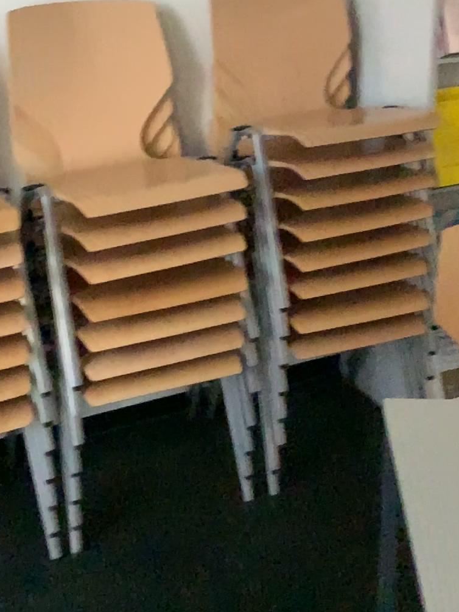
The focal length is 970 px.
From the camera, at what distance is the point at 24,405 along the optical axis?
7.58ft

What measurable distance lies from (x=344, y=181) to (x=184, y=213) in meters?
0.44

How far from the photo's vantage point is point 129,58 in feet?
8.20

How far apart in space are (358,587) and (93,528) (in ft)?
2.28

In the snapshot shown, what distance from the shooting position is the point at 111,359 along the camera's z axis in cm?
234

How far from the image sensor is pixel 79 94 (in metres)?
2.46

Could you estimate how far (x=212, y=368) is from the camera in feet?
7.90

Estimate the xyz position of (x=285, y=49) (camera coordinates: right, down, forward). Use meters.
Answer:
(0.16, -0.72, 2.68)

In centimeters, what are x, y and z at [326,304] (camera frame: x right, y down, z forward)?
(25, 0, 255)

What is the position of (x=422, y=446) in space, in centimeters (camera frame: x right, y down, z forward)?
(31, 23, 160)

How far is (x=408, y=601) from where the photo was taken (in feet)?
7.01

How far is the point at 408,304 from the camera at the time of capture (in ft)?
8.58

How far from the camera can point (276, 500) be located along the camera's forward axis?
268 cm

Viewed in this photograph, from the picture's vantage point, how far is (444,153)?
2.69 m
